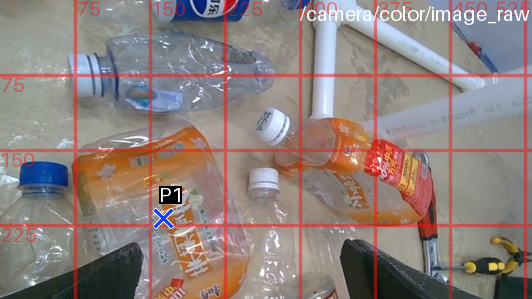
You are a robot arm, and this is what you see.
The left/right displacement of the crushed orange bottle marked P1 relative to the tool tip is 67 mm to the left.
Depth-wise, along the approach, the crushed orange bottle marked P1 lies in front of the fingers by 69 mm.
